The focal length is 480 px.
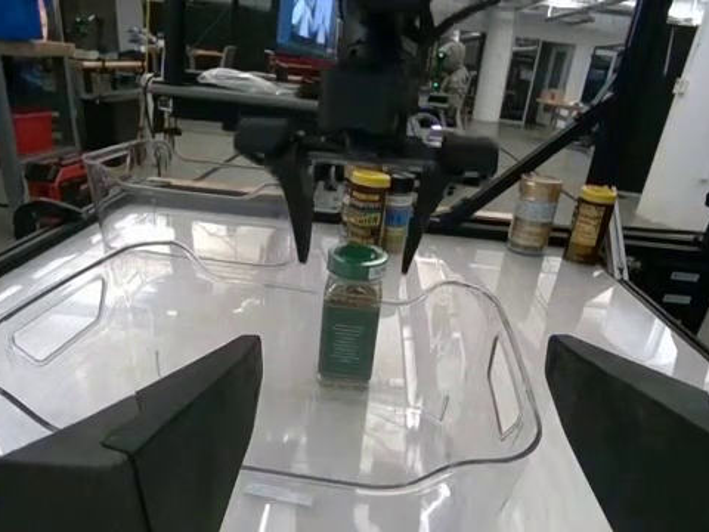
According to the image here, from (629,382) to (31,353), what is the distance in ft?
1.41

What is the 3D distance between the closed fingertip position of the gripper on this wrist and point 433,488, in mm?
221

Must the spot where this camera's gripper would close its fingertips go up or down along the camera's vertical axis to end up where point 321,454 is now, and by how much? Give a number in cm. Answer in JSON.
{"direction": "down", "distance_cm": 10.3}

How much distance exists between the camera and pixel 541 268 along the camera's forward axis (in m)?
0.65

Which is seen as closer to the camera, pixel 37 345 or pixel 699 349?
pixel 37 345

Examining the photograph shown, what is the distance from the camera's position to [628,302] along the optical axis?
569 millimetres

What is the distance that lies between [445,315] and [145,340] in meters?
0.29

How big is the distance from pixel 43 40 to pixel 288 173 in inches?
126.22

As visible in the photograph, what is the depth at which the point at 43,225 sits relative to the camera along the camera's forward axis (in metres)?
0.62

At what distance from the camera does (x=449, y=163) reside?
1.071ft

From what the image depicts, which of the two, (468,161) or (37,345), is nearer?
(468,161)

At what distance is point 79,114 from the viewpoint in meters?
3.18

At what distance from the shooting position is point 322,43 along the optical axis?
3.463 ft

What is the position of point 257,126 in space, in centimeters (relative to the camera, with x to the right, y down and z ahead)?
(-6.8, -9.9, 34.0)

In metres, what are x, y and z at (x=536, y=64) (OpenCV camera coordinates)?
(1.492, -1.647, 3.876)

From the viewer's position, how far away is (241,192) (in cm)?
79.1

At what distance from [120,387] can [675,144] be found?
390.9 cm

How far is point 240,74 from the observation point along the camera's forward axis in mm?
1157

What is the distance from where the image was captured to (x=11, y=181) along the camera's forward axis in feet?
9.07

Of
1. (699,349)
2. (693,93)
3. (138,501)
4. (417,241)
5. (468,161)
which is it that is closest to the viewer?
(138,501)

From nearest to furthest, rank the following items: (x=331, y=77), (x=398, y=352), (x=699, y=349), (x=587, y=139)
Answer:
(x=331, y=77), (x=398, y=352), (x=699, y=349), (x=587, y=139)

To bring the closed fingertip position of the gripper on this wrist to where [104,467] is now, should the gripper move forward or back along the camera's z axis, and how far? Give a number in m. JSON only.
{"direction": "back", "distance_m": 0.055}

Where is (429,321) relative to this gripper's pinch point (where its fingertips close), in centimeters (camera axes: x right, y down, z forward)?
(6.3, 3.6, 37.3)

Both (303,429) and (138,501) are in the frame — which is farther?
(303,429)

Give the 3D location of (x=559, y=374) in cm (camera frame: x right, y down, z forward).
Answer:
(4.4, 2.3, 10.1)

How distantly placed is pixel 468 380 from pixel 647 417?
33.7 centimetres

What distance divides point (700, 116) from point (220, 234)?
11.833 ft
